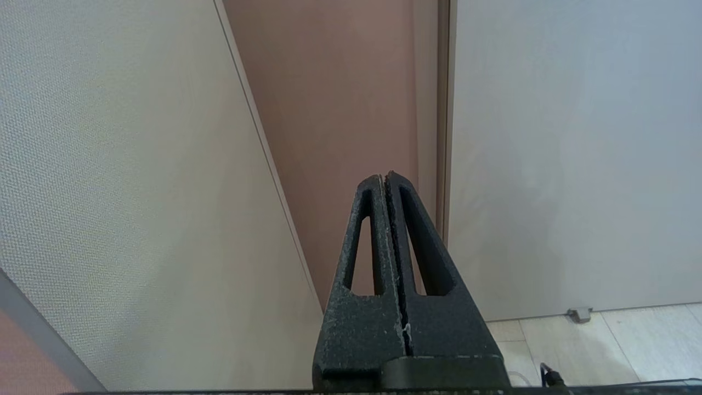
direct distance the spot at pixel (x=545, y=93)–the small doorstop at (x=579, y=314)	21 inches.
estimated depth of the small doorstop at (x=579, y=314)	31 inches.
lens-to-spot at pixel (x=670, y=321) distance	29 inches.
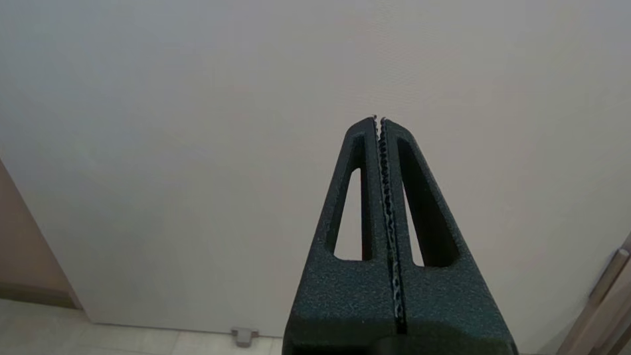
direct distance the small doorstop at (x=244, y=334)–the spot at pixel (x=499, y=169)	22 inches.
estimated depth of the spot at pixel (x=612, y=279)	25 inches.
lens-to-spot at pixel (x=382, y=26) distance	18 inches.
